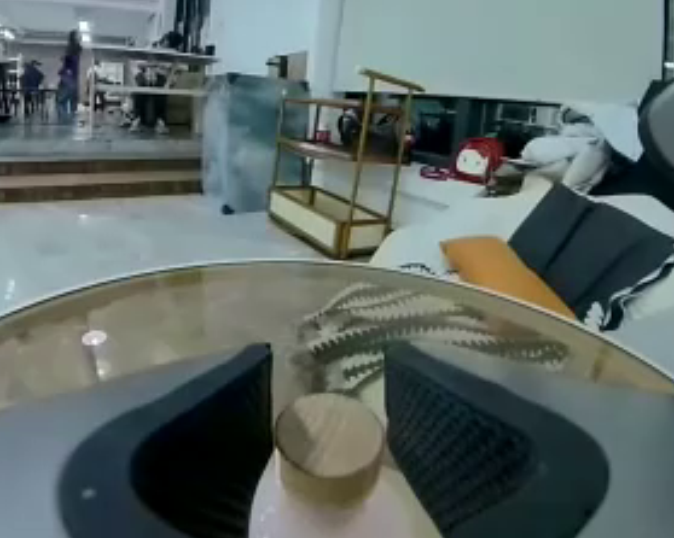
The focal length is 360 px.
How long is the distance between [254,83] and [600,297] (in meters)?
1.77

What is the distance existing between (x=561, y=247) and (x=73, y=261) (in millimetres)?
1585

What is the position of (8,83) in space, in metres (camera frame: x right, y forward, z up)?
(-4.041, 3.107, 1.989)

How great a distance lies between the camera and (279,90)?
70.77 inches

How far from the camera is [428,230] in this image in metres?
1.03

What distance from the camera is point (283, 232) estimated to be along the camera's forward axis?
179.2 centimetres

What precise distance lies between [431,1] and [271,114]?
40.42 inches

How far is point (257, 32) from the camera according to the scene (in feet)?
7.71

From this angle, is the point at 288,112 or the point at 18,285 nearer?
the point at 18,285

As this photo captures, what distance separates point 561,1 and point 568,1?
29mm

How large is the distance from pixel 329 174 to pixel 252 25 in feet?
5.23

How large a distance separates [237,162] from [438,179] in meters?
1.08

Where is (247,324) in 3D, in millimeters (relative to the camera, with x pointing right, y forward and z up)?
(-101, 423, -66)

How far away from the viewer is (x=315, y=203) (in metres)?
2.00

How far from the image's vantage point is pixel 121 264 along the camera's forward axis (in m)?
1.28

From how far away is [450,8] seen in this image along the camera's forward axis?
1335 mm

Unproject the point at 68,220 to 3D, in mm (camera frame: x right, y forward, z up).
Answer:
(-1320, 1560, 173)

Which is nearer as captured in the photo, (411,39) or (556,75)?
(556,75)

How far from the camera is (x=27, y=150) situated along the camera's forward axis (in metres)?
1.96

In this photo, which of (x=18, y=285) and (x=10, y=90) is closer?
(x=18, y=285)

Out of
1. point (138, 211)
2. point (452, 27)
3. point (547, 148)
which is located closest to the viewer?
point (547, 148)

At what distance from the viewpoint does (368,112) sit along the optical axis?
125.5cm

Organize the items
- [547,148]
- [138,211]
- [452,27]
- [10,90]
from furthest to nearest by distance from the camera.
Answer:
1. [10,90]
2. [138,211]
3. [452,27]
4. [547,148]
